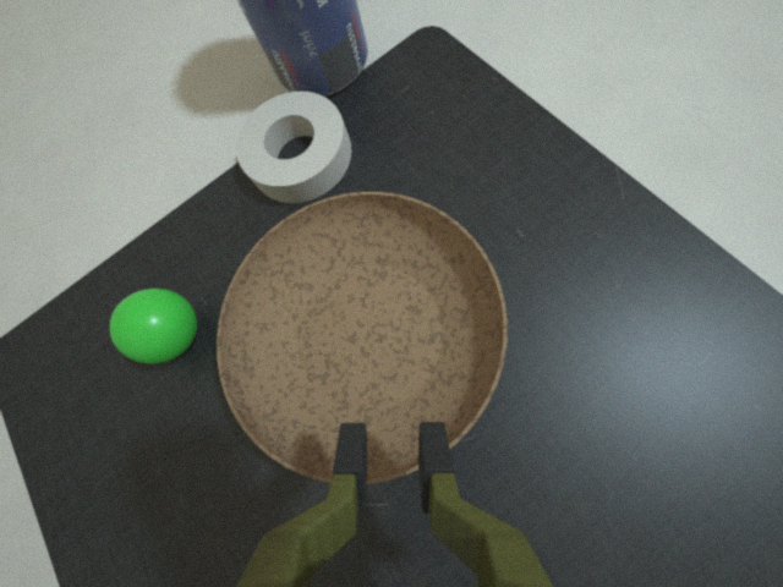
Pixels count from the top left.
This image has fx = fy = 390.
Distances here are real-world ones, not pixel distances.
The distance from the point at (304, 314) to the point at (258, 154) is 10.2 centimetres.
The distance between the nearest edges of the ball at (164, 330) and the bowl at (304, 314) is 2.8 centimetres.
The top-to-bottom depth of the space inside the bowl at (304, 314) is 2.9 centimetres.
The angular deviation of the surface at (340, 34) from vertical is 0 degrees.
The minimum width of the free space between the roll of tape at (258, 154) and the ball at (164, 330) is 7.8 centimetres.
